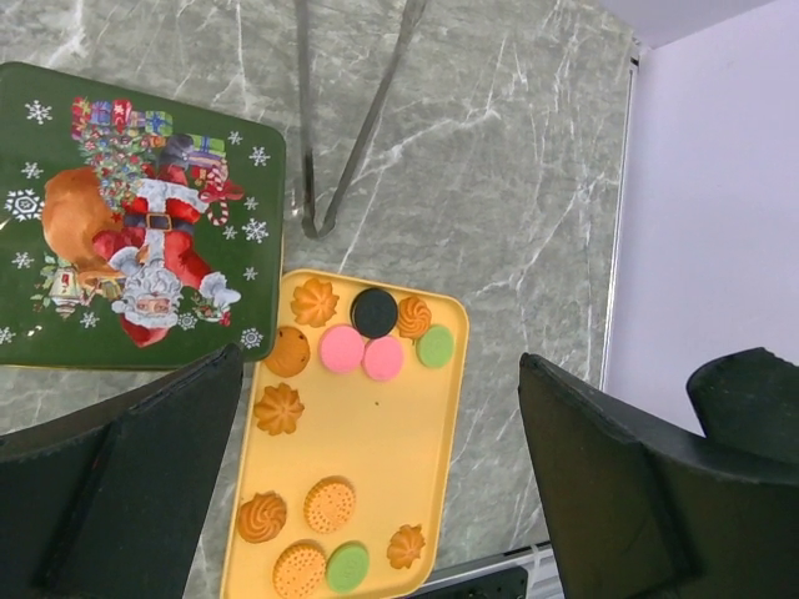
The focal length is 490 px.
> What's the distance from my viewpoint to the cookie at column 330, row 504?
About 444 millimeters
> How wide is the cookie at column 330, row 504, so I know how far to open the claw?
About 49 millimeters
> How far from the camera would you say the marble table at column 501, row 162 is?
About 553 millimeters
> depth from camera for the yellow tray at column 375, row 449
About 476 millimeters
